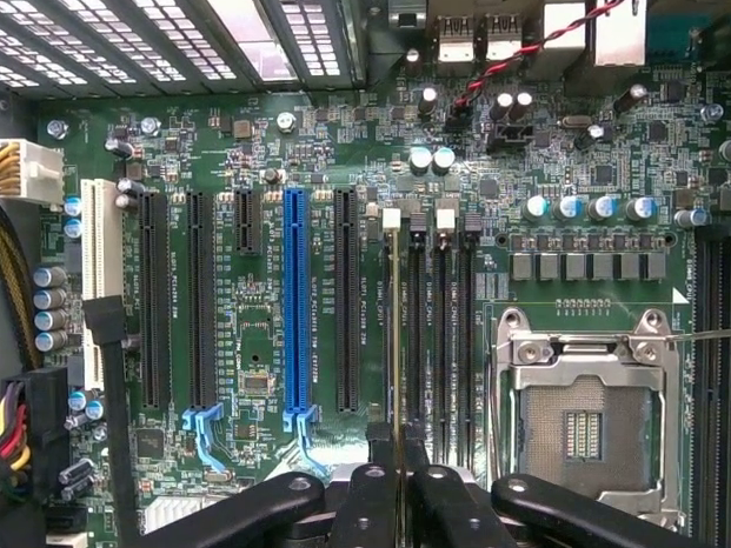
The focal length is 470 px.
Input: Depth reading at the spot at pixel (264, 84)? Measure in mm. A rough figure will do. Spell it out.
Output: One hundred eighty-seven millimetres.
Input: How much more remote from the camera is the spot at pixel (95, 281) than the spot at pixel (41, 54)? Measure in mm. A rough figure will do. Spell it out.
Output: Twenty-seven millimetres.
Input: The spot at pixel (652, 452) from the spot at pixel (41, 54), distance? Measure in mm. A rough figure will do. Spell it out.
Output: Two hundred seventy-one millimetres.
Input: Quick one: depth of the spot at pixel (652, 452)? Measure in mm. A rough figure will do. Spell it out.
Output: One hundred eighty-two millimetres.
